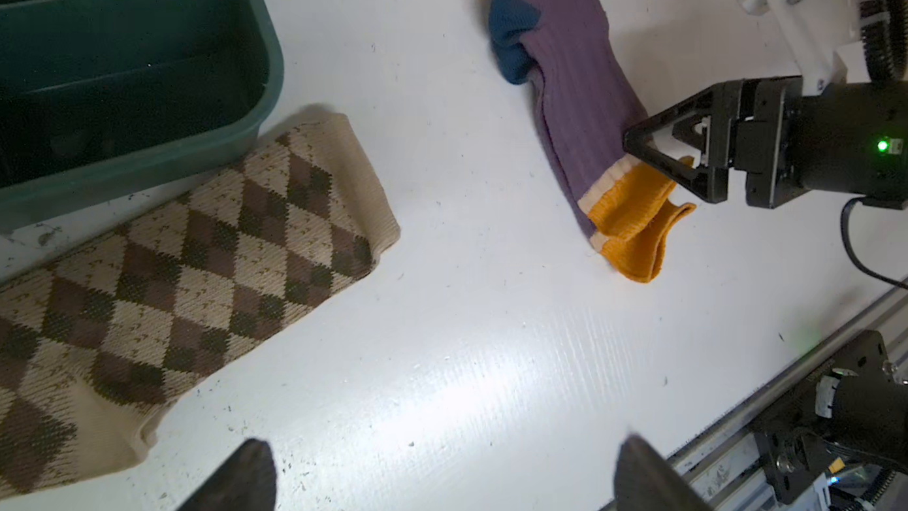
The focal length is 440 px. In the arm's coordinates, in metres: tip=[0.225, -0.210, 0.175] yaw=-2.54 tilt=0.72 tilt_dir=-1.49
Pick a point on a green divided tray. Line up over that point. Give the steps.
Green divided tray: at (53, 59)
Where the gripper would land: (324, 357)
Error right in the picture ≈ -0.120 m
Error up in the picture ≈ 0.125 m
Picture right, in the arm's axes = (cos(yaw), sin(yaw)) = (cos(-2.54), sin(-2.54)) = (-0.824, -0.566)
Picture up, in the arm's axes = (-sin(yaw), cos(yaw)) = (0.566, -0.824)
Move = error right · picture right + error up · picture up = -0.120 · (-0.824, -0.566) + 0.125 · (0.566, -0.824) = (0.170, -0.035) m
New position = tip + move = (0.225, -0.210) + (0.170, -0.035) = (0.395, -0.245) m
Length of the move = √(0.170² + (-0.035)²) = 0.174 m
Lined up before moving (within 0.02 m)? 0.174 ≥ 0.02, so no
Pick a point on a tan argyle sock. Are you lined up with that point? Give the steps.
Tan argyle sock: at (10, 393)
Where the gripper would land: (324, 357)
Error right in the picture ≈ -0.131 m
Error up in the picture ≈ -0.005 m
Picture right, in the arm's axes = (cos(yaw), sin(yaw)) = (cos(-2.54), sin(-2.54)) = (-0.824, -0.566)
Picture up, in the arm's axes = (-sin(yaw), cos(yaw)) = (0.566, -0.824)
Move = error right · picture right + error up · picture up = -0.131 · (-0.824, -0.566) + (-0.005) · (0.566, -0.824) = (0.105, 0.078) m
New position = tip + move = (0.225, -0.210) + (0.105, 0.078) = (0.330, -0.132) m
Length of the move = √(0.105² + 0.078²) = 0.131 m
Lined up (within 0.02 m)? 0.131 ≥ 0.02, so no
